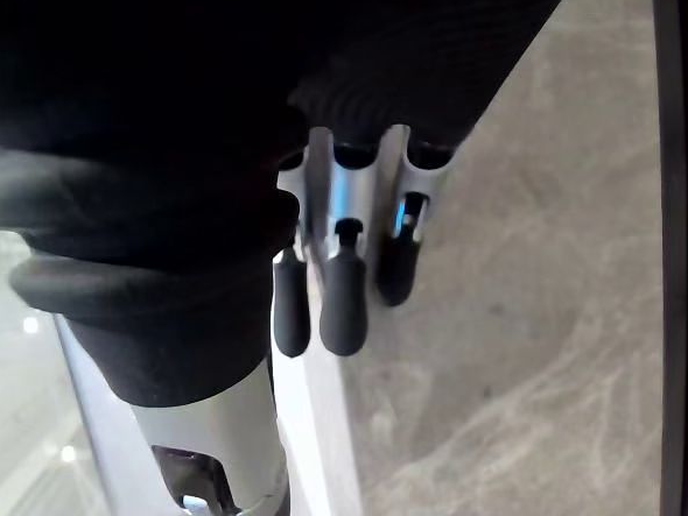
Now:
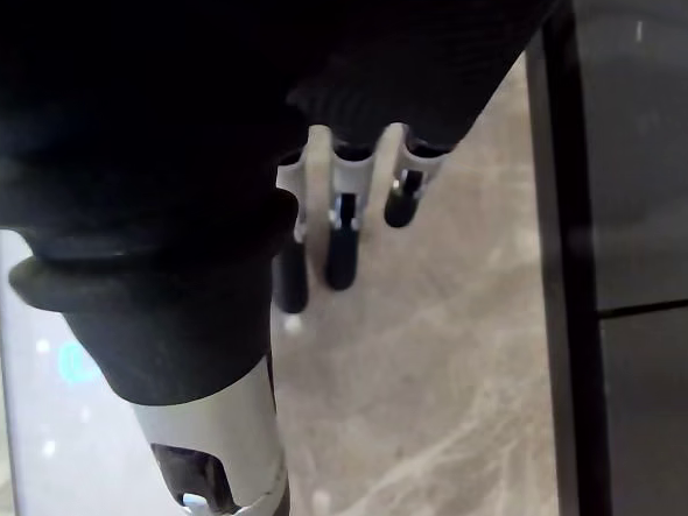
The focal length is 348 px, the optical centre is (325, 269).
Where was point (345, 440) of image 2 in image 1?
[426, 382]
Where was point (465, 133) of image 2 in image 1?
on the gripper
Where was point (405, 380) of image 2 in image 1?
[493, 310]
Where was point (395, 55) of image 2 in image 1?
on the gripper
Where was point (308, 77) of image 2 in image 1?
on the gripper
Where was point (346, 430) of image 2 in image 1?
[426, 371]
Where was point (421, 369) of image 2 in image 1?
[513, 296]
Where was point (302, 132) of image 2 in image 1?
on the gripper
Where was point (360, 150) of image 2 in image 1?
on the gripper
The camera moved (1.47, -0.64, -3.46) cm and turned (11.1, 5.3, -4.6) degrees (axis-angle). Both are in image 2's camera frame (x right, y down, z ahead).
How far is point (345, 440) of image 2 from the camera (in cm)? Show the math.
Same point in image 1: (426, 382)
Lens distortion: small
Corrected for the turn = (426, 382) rotated by (-11.1, -5.3, 4.6) degrees = (386, 466)
Disparity in x = 386 - 345 = 41 px
Pixels from centre = 386 - 325 = 61 px
Depth = (focal length * move right - pixels from centre * move ahead) / disparity = (348 * 1.47 - 61 * (-3.46)) / 41 = (511.56 - (-211.06)) / 41 = 722.62 / 41 = 17.6 cm
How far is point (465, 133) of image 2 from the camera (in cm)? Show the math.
Same point in image 1: it moves with the camera, so can't triangulate
Depth ~ 9.1 cm
